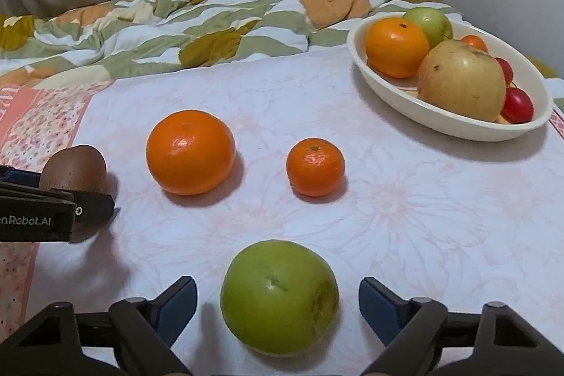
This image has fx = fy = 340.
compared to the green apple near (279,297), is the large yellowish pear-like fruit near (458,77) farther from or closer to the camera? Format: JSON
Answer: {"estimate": "farther"}
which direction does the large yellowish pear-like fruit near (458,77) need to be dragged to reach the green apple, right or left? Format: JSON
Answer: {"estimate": "left"}
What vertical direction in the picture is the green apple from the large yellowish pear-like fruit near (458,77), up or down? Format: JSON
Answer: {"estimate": "down"}
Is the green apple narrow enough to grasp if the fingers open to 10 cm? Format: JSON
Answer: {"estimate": true}
